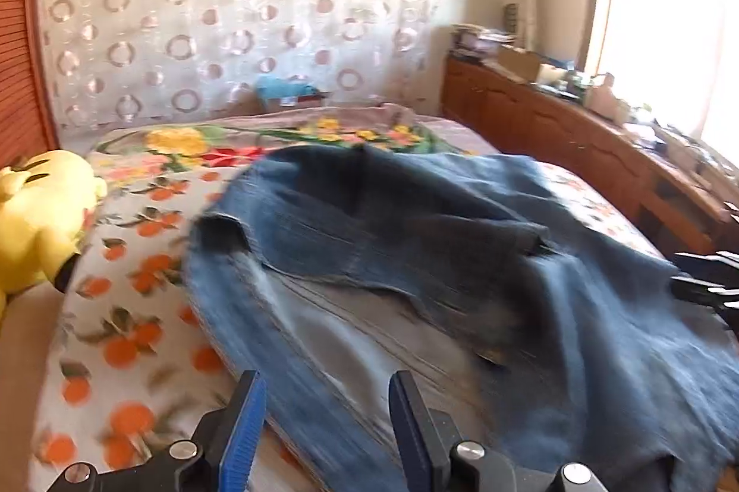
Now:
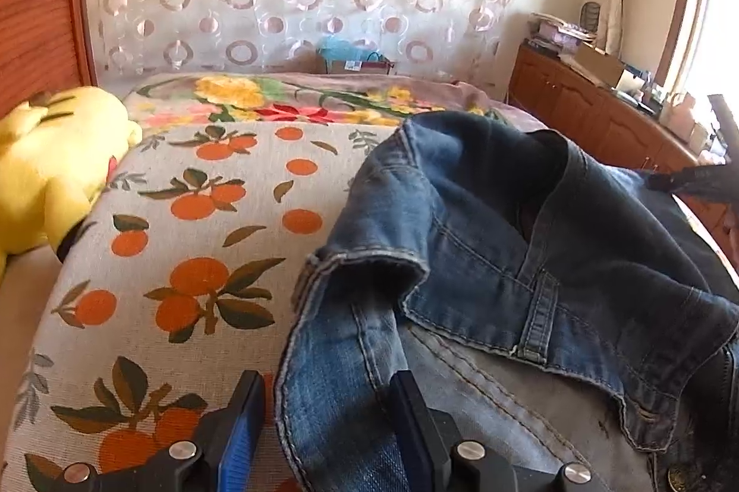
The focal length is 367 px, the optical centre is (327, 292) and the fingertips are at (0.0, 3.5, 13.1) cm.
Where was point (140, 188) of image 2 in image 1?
[117, 222]
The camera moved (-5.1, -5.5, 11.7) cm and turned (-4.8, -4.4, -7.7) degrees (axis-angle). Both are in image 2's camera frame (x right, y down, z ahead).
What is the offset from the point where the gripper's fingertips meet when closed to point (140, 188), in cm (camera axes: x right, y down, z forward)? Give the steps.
Match in image 1: (117, 222)
Lens distortion: too large to triangulate
Depth by eye: about 20.1 cm
Right of the camera: about -11.7 cm
Down from the camera: about -6.5 cm
Offset = (right, down, depth) - fingertips = (-11.7, -6.5, 20.1) - (0.0, 3.5, 13.1) = (-11.7, -10.0, 7.0) cm
Would closing now pinch that exact spot? no
